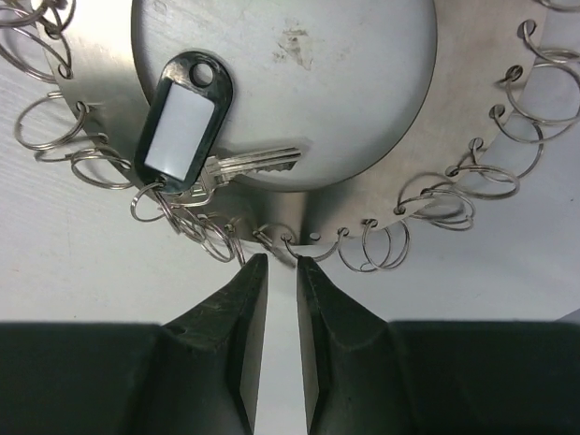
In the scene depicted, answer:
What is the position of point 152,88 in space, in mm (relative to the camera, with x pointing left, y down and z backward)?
(44, -41, -117)

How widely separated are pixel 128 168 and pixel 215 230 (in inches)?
1.64

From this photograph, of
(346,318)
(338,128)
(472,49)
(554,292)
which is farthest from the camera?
(554,292)

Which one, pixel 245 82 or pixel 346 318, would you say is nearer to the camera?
pixel 346 318

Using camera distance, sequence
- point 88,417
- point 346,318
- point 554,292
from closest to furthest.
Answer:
point 88,417 → point 346,318 → point 554,292

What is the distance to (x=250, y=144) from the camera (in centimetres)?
13.0

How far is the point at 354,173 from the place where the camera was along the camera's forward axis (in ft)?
0.444

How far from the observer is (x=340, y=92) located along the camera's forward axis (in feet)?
0.377

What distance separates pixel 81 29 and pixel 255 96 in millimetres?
54

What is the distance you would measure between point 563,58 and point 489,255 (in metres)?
0.085

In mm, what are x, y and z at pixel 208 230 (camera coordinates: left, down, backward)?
(34, 5, -154)

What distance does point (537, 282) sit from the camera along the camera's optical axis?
17.1 cm

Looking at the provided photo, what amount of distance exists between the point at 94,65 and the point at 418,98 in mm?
101

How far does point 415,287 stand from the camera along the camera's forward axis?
17.9 centimetres

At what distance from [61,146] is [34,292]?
11.4 cm

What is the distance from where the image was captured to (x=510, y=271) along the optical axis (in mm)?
167

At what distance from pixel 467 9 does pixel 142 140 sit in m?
0.104

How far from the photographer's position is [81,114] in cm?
12.2

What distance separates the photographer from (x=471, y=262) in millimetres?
164

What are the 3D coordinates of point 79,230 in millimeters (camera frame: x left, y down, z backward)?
(96, 6, -166)

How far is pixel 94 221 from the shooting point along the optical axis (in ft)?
0.530

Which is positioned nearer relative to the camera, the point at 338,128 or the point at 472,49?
the point at 472,49
